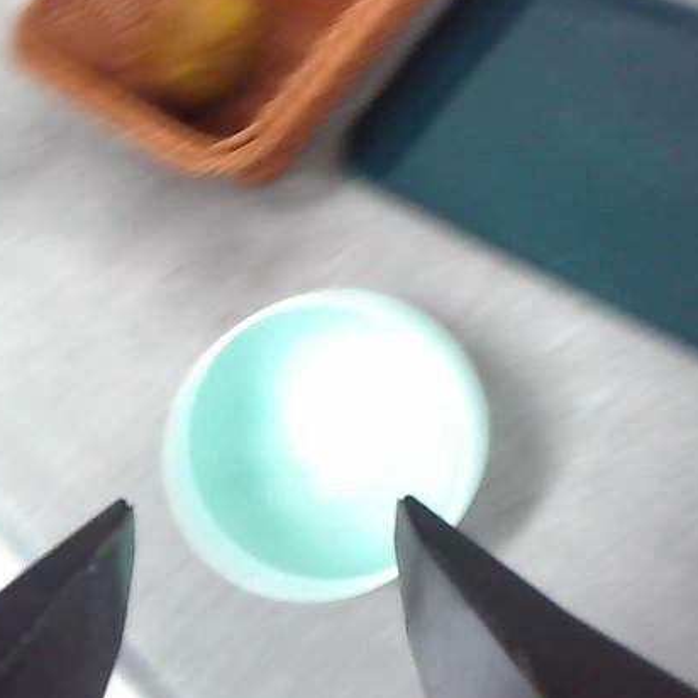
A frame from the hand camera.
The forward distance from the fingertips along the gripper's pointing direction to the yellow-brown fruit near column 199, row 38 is 320 millimeters.
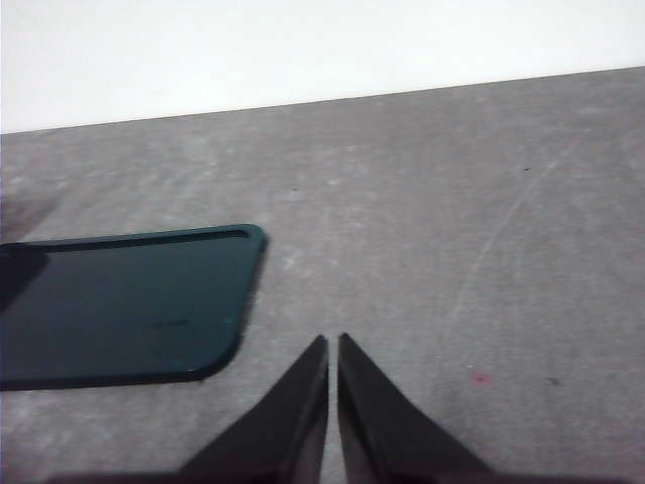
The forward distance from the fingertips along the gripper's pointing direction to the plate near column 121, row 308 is 184 millimeters.
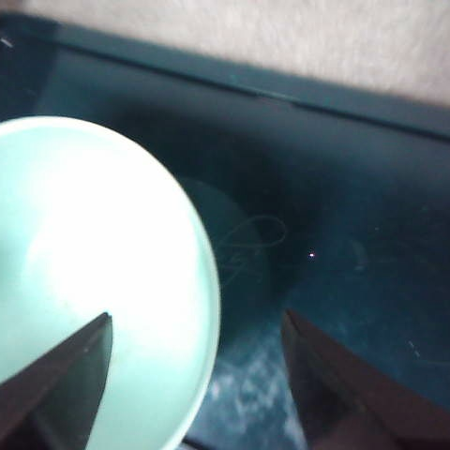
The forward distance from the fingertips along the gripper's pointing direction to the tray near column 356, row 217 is 46 millimeters.
